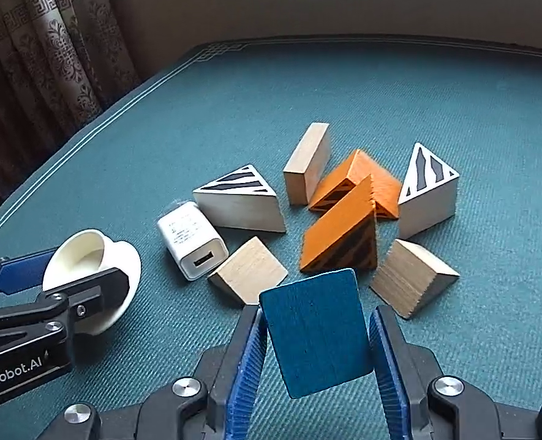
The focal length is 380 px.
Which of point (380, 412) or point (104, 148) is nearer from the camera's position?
point (380, 412)

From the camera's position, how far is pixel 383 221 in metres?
0.216

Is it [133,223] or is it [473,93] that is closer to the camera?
[133,223]

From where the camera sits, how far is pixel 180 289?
0.715 ft

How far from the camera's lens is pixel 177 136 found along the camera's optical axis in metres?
0.367

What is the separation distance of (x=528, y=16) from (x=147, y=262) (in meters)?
0.498

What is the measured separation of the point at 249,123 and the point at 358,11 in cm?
26.7

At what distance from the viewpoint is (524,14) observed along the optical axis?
34.1cm

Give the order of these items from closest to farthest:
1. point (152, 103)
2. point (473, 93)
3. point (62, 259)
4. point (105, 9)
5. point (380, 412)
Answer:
point (380, 412) < point (62, 259) < point (473, 93) < point (152, 103) < point (105, 9)

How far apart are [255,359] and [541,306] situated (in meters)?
0.143

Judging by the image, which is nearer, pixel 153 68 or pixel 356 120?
pixel 356 120

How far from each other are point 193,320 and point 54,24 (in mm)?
707

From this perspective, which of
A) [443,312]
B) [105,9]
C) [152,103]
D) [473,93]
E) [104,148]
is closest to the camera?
[443,312]

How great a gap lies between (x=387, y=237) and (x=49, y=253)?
0.661ft

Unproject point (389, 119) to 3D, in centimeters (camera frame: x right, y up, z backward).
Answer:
(9.8, 8.5, -29.8)

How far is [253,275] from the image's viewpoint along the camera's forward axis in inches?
7.83

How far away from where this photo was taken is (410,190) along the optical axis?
18.7 cm

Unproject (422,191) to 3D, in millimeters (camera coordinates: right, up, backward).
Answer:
(78, 15, -184)

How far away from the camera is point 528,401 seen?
118 mm

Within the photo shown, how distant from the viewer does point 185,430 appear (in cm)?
7.0

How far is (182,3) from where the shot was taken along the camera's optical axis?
0.581 metres

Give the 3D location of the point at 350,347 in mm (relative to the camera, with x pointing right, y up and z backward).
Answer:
(23, -39, -109)

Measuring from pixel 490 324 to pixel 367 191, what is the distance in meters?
0.089
